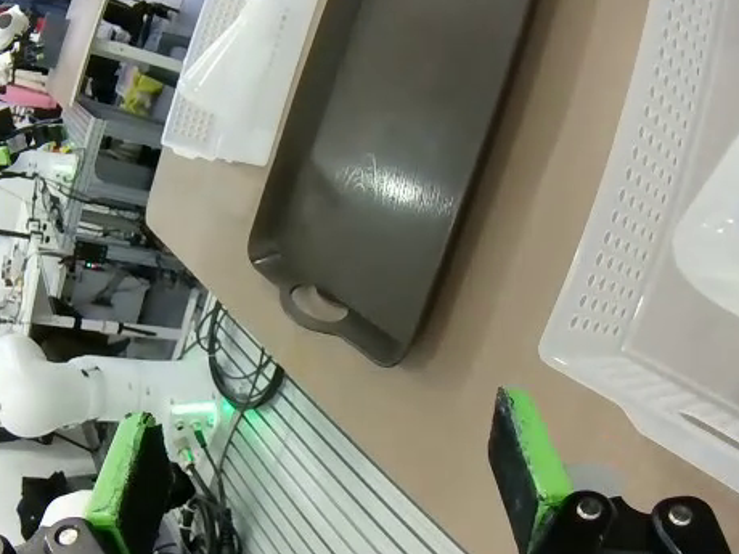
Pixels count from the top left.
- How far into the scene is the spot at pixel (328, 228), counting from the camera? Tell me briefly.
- Relative to the camera, the spot at pixel (328, 228) sits at a depth of 0.583 m.
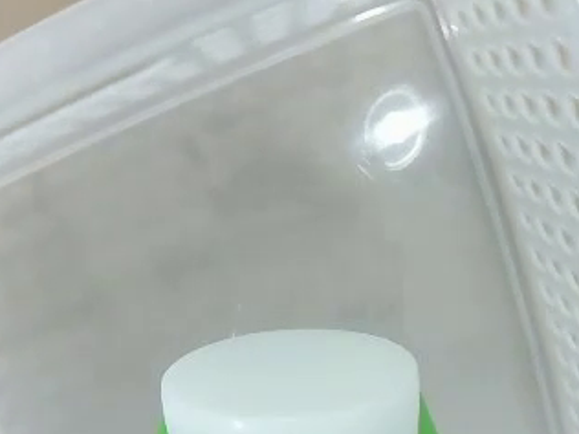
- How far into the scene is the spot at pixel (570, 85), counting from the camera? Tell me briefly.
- Relative to the camera, the spot at pixel (570, 85) sits at a depth of 0.124 m.
